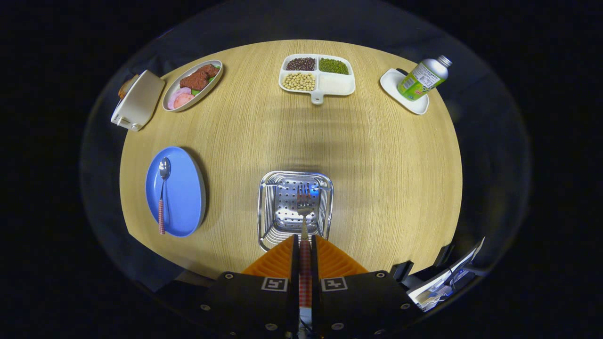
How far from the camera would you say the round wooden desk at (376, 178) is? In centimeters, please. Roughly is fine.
I'd say 25 cm.
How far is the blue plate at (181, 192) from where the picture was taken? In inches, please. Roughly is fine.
Looks like 10 in.
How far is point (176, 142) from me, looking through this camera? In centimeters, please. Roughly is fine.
I'd estimate 26 cm.
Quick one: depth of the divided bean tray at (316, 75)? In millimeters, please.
250 mm or so.
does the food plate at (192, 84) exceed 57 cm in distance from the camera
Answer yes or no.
no
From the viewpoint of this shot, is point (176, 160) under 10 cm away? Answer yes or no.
no
